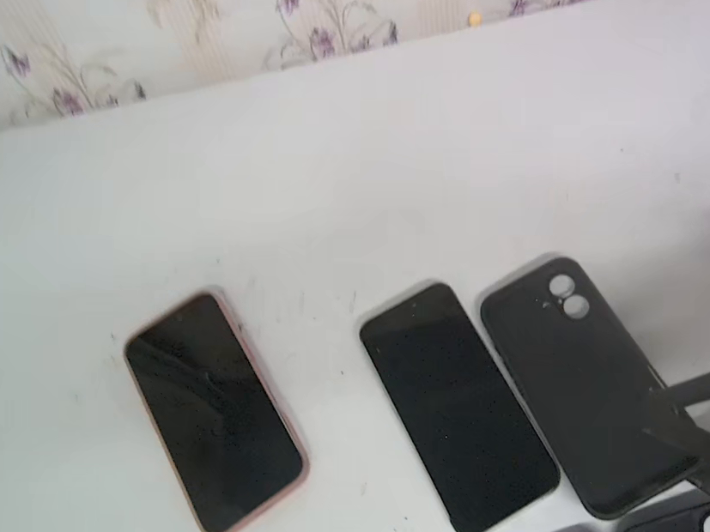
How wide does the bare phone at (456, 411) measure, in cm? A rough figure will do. Approximately 7 cm.
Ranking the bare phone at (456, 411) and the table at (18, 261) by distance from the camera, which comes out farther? The table, it's more distant.
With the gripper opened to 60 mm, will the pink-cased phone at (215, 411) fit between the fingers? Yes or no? No
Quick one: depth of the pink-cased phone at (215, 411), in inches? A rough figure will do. 15 in, roughly.
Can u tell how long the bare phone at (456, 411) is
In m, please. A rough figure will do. 0.15 m, roughly.
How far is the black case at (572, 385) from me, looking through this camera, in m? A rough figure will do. 0.36 m, roughly.
